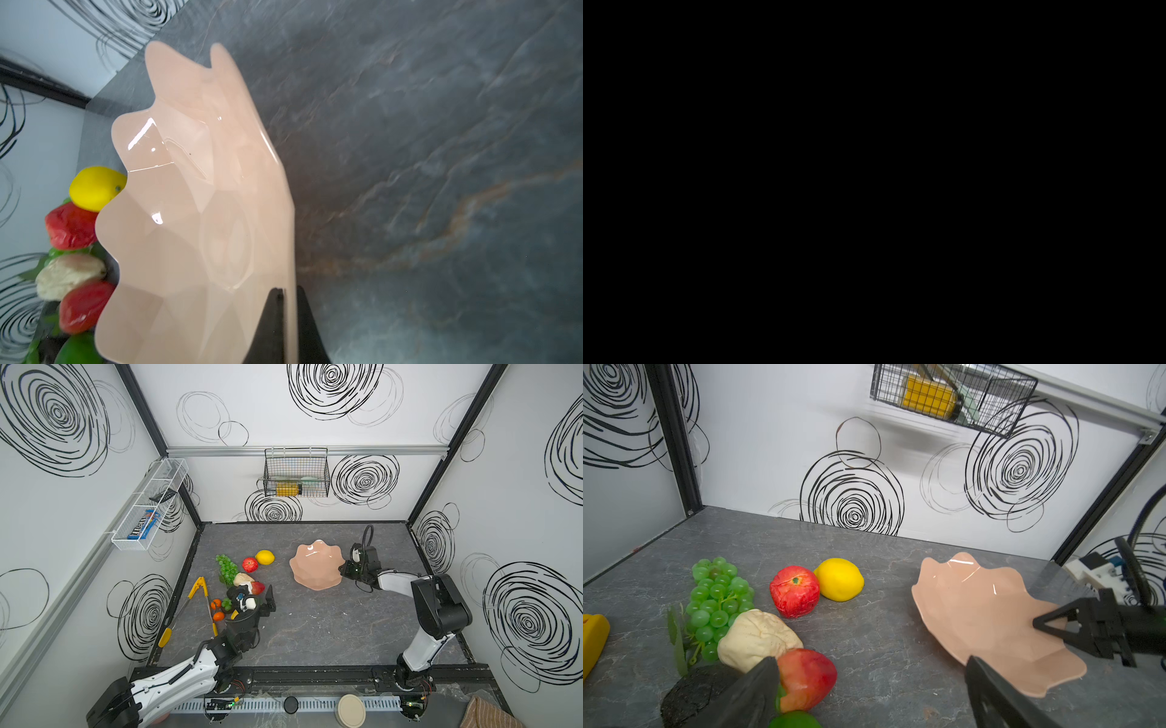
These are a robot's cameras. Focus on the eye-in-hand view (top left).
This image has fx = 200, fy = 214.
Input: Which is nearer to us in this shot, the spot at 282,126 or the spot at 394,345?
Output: The spot at 394,345
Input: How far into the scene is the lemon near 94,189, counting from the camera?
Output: 278 mm
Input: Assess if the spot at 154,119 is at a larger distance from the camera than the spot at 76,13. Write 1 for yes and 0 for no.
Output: 0
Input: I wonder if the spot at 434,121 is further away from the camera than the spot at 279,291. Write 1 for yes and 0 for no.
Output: 1
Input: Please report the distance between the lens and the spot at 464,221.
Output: 99 mm
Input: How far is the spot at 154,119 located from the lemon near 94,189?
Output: 171 mm
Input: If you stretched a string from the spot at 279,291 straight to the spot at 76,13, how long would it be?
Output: 579 mm
